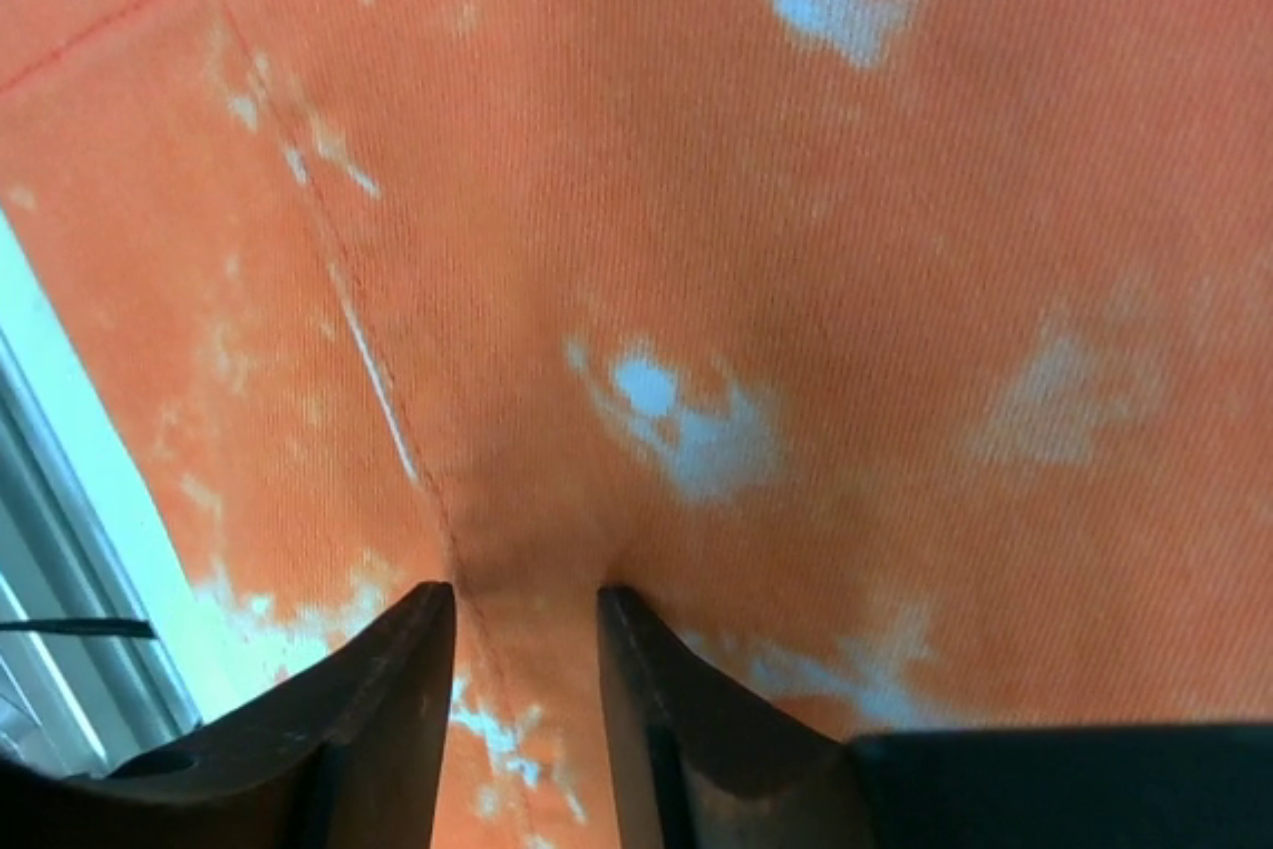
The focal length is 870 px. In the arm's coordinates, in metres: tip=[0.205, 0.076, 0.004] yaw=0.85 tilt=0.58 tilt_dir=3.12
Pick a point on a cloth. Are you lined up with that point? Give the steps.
Cloth: pixel (805, 299)
Where the gripper would land: (540, 592)
Error right in the image ≈ 0.040 m
Error up in the image ≈ 0.055 m
Image right, in the arm's axes = (cos(yaw), sin(yaw)) = (cos(0.85), sin(0.85)) = (0.660, 0.751)
Image up, in the arm's axes = (-sin(yaw), cos(yaw)) = (-0.751, 0.660)
Move = error right × image right + error up × image up = 0.040 × (0.660, 0.751) + 0.055 × (-0.751, 0.660) = (-0.015, 0.066) m
Goal = tip + move = (0.205, 0.076) + (-0.015, 0.066) = (0.190, 0.142) m
Length of the move = √((-0.015)² + 0.066²) = 0.068 m
Lined up (within 0.02 m)? 0.068 ≥ 0.02, so no
